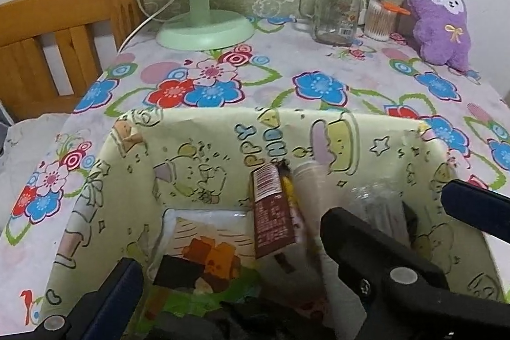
I need to know which of the pale yellow cartoon-print fabric bin at column 197, row 150 and the purple plush rabbit at column 442, row 18 is farther from the camera.
(1) the pale yellow cartoon-print fabric bin (2) the purple plush rabbit
-> 2
The white-and-tan soft roll at column 314, row 190 or the wooden bed headboard at column 21, row 53: which one is nearer the camera?
(1) the wooden bed headboard (2) the white-and-tan soft roll
-> 2
Which is the far one, the snack pack at column 271, row 214 or the small cup at column 381, row 18?
(1) the small cup (2) the snack pack
-> 1
